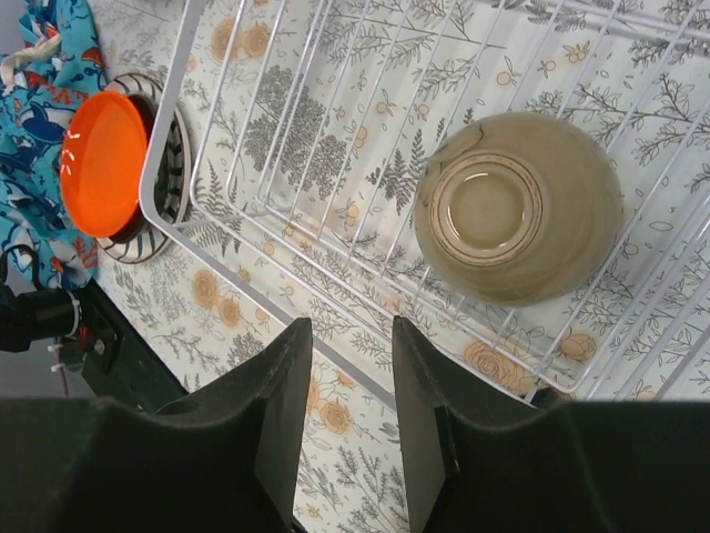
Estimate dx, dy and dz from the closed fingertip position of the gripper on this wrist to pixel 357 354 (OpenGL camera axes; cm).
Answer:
(0.3, -4.7, -20.0)

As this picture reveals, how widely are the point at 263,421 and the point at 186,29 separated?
0.268m

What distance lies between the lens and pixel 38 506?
0.030 m

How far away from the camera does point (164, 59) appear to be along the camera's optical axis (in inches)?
17.82

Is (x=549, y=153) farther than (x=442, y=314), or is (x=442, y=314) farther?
(x=442, y=314)

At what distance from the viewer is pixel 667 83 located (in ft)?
0.758

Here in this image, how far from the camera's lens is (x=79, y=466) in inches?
1.26

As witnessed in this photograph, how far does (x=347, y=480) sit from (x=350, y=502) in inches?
0.77

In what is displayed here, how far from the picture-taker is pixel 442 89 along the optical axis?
29.7 cm

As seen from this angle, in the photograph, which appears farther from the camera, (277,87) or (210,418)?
(277,87)

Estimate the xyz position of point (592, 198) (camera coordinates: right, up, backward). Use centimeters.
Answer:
(11.2, 3.4, -20.3)

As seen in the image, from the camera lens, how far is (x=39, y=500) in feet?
0.099

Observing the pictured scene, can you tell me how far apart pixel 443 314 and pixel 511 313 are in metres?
0.050

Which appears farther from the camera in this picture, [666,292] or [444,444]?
[666,292]

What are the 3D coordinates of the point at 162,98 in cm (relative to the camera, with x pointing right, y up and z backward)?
(-12.0, 10.8, -27.0)

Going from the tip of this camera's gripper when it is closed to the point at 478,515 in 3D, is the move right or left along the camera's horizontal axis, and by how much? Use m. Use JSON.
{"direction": "right", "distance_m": 0.018}

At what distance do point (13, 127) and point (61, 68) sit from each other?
108mm

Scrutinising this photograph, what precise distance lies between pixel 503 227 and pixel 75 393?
64.1 cm

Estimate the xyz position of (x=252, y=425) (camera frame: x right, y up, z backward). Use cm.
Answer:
(-1.6, -2.4, -6.7)

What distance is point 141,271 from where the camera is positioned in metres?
0.499

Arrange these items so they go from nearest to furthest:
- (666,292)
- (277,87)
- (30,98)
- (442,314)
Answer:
1. (666,292)
2. (442,314)
3. (277,87)
4. (30,98)

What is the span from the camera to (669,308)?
23.8 centimetres

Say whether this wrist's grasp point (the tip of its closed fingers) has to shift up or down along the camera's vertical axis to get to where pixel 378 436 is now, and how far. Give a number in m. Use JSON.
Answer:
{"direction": "down", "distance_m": 0.112}

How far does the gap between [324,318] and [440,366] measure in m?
0.271

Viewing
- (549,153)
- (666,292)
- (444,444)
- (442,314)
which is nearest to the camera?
(444,444)

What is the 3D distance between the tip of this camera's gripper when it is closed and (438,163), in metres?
0.116

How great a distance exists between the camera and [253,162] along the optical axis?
39.5 centimetres
